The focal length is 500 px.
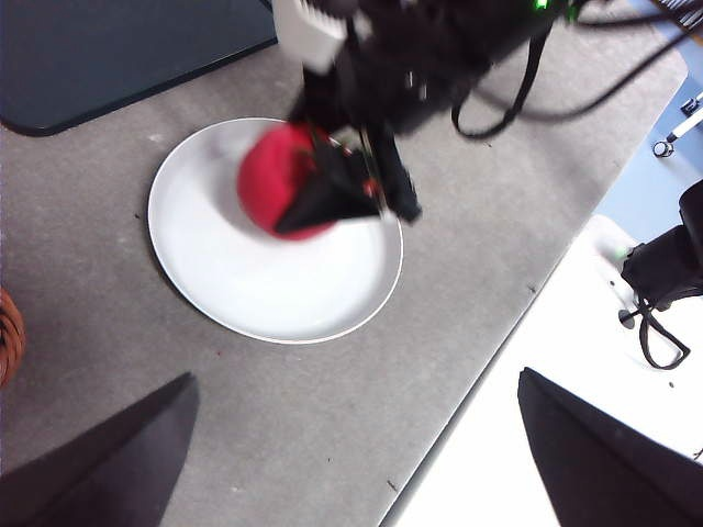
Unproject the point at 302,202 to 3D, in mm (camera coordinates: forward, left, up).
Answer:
(319, 37, 39)

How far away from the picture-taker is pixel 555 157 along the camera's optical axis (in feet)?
1.826

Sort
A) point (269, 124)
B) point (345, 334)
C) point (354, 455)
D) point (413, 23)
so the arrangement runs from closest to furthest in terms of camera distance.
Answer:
1. point (413, 23)
2. point (354, 455)
3. point (345, 334)
4. point (269, 124)

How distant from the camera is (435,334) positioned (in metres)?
0.393

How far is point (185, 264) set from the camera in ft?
1.097

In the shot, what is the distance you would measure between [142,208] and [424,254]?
0.727 ft

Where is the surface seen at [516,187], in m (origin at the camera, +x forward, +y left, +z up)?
(0.509, -0.160, 0.078)

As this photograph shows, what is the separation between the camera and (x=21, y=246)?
1.000 ft

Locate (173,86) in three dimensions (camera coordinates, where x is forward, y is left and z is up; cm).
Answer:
(40.0, 14.9, 14.2)

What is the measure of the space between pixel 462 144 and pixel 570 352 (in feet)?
0.738

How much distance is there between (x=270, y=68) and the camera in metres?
0.449

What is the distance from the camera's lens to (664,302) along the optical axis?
19.29 inches

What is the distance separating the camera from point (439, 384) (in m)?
0.375

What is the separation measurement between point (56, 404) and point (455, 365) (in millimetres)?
266

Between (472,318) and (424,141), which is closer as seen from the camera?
(472,318)

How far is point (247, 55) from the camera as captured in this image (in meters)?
0.446

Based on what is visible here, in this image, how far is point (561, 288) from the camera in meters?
0.471

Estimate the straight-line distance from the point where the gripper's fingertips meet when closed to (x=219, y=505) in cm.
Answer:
21.2

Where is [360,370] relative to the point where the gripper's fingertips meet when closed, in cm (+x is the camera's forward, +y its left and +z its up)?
(23.2, 0.0, -4.6)

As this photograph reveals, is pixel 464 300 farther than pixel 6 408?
Yes

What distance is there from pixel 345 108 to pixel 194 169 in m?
0.133

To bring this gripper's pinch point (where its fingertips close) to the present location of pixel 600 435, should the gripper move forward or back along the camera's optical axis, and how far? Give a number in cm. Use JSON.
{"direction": "back", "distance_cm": 3.6}

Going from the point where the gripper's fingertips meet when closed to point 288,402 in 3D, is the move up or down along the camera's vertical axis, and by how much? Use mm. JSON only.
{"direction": "down", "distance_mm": 61}

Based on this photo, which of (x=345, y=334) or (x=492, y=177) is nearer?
(x=345, y=334)

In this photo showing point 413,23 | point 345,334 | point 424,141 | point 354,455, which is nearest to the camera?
point 413,23

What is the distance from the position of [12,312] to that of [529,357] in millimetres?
362

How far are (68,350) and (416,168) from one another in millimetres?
315
